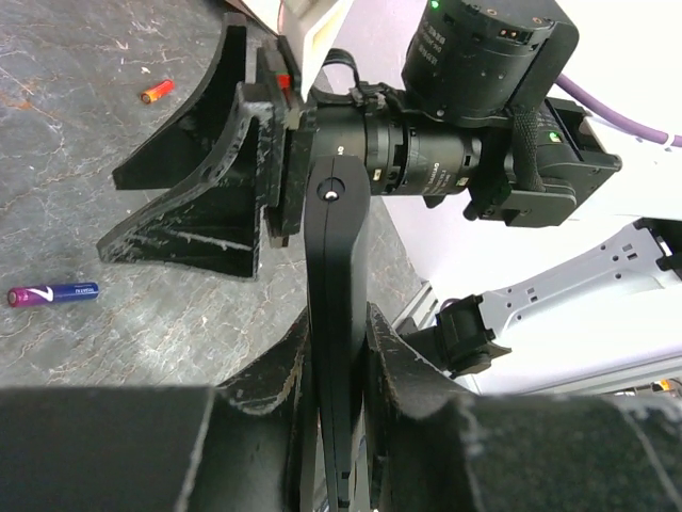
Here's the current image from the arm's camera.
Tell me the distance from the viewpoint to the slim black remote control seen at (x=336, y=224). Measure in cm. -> 8.2 centimetres.
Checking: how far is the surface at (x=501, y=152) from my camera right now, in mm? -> 237 millimetres.
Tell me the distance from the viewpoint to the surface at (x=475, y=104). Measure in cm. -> 20.3 centimetres.
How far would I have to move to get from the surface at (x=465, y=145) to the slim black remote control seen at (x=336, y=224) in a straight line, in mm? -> 176 millimetres.
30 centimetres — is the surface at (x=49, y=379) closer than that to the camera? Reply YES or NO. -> YES.
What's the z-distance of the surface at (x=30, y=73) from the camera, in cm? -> 27.5 centimetres.
